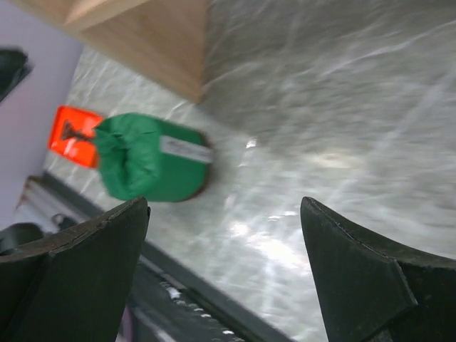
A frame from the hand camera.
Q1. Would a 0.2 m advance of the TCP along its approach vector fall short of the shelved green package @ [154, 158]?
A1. No.

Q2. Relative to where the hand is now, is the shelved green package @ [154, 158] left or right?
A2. left

